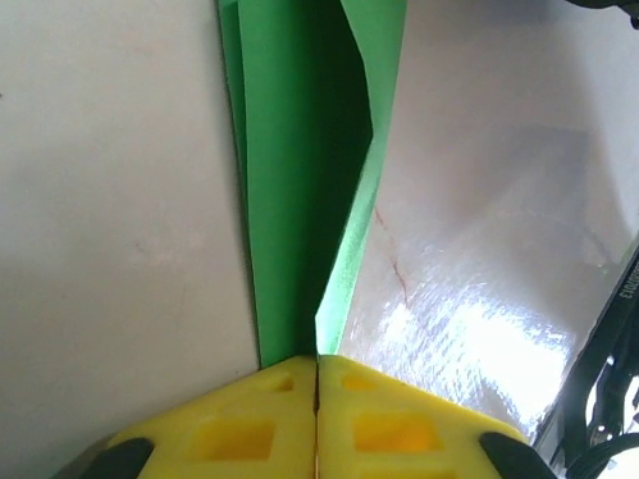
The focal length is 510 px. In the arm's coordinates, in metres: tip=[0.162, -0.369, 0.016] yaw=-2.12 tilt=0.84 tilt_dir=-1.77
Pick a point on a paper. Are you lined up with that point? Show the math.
Paper: pixel (299, 146)
Where the gripper would land if lowered straight down: (298, 375)
Gap right in the picture ≈ -0.001 m
Gap up in the picture ≈ 0.044 m
Picture right, in the arm's axes = (cos(yaw), sin(yaw)) = (cos(-2.12), sin(-2.12)) = (-0.522, -0.853)
Picture up, in the arm's axes = (-sin(yaw), cos(yaw)) = (0.853, -0.522)
Move = gap right × picture right + gap up × picture up = -0.001 × (-0.522, -0.853) + 0.044 × (0.853, -0.522) = (0.038, -0.022) m
Goal = tip + move = (0.162, -0.369) + (0.038, -0.022) = (0.200, -0.391) m
Distance to move = √(0.038² + (-0.022)²) = 0.044 m
Lined up (within 0.02 m)? 0.044 ≥ 0.02, so no
